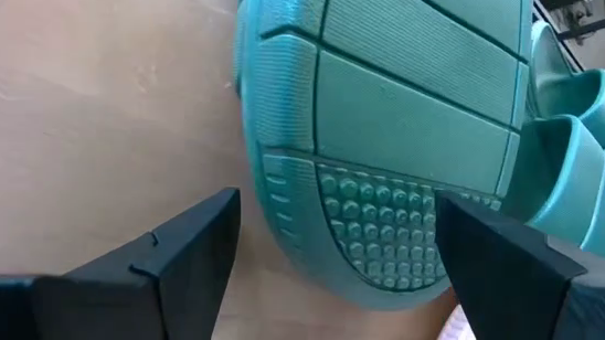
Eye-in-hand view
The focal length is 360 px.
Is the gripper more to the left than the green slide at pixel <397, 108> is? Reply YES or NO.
YES
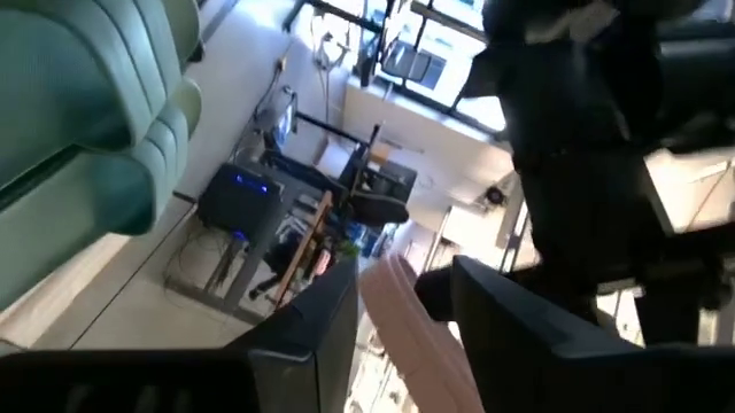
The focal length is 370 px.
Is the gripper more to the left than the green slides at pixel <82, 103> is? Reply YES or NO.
NO
